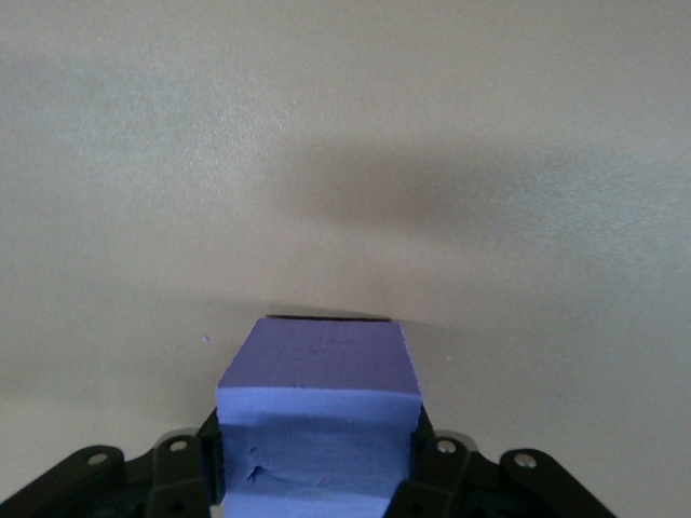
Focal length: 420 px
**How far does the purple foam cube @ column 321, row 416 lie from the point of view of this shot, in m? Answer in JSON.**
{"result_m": 0.120}

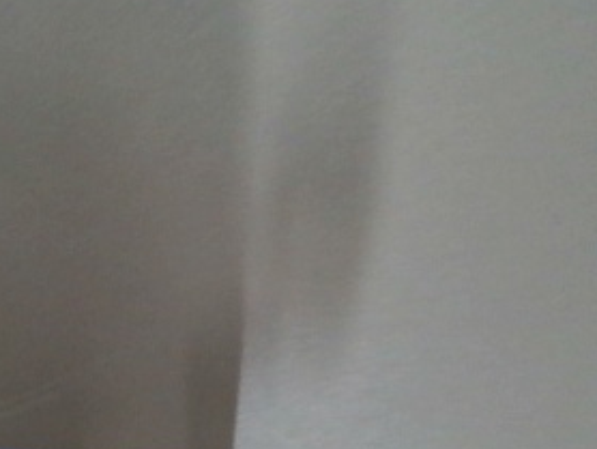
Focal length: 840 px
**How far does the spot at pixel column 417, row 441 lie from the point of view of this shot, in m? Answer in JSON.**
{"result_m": 0.206}

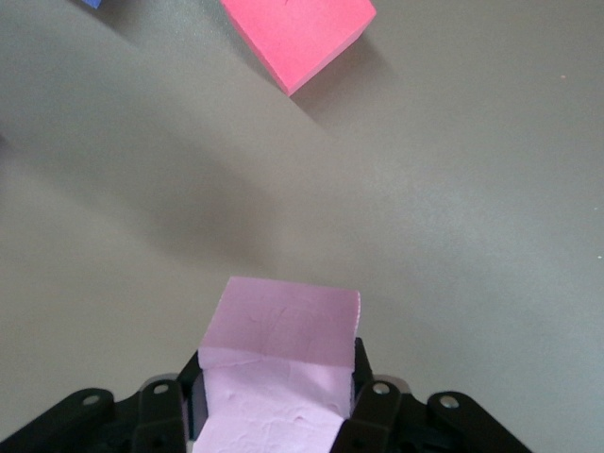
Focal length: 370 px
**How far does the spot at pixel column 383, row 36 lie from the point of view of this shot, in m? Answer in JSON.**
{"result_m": 0.248}

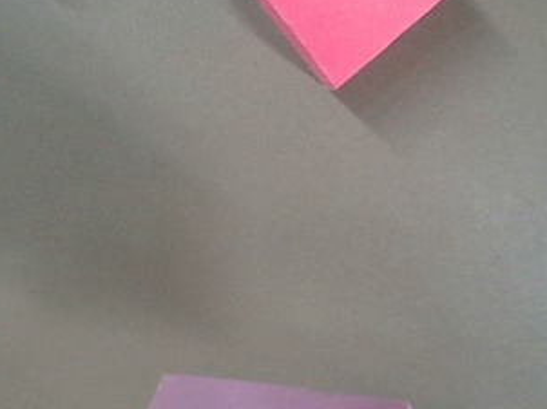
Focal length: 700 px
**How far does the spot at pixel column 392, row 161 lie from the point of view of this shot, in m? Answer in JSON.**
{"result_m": 0.299}

